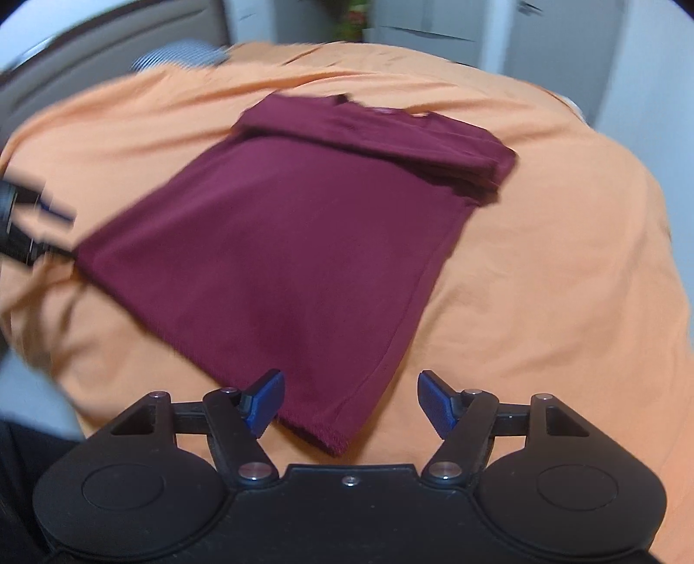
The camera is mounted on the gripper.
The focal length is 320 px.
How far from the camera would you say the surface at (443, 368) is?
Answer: 26.0 centimetres
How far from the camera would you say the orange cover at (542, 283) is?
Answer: 32.0 centimetres
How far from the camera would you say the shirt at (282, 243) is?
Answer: 31.7 centimetres
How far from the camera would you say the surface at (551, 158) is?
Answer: 47.1 centimetres
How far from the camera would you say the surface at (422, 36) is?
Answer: 204.4 centimetres
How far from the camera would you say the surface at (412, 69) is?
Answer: 113.1 centimetres
